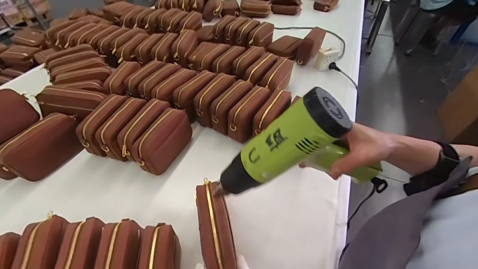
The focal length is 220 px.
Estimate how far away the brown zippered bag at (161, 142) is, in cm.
66.6
